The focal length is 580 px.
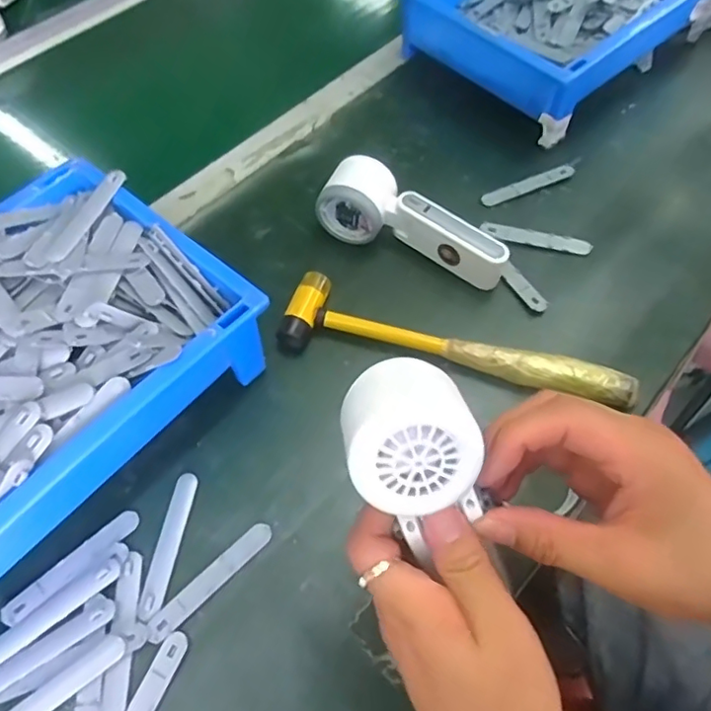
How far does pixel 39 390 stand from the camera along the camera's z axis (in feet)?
1.149

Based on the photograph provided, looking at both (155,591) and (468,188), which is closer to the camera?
(155,591)

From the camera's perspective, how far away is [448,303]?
1.603 feet

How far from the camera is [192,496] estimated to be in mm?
404

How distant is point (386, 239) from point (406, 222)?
3.2 centimetres

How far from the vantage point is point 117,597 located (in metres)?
0.367

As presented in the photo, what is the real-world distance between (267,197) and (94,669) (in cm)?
39.9

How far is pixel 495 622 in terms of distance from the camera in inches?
9.76

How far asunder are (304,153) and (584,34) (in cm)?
30.3

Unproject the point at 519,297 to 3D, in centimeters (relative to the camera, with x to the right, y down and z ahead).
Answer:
(13.6, -4.8, 47.7)

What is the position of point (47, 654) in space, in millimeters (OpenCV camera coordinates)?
(-187, 182, 351)

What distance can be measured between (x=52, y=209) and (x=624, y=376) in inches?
17.43

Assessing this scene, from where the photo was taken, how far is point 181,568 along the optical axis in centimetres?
37.8

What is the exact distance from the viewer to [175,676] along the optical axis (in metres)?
0.347

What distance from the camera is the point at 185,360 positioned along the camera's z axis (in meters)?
0.360

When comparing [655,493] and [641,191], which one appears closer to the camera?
[655,493]

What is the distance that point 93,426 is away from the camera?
13.70 inches

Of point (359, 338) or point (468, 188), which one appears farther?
point (468, 188)

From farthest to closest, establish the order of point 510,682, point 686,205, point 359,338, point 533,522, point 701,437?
point 701,437, point 686,205, point 359,338, point 533,522, point 510,682

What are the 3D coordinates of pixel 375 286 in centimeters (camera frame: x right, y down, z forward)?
(1.8, -5.9, 50.0)

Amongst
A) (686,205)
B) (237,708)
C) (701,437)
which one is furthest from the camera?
(701,437)

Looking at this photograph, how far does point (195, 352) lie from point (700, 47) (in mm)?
683

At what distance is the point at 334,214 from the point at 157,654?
1.149 feet
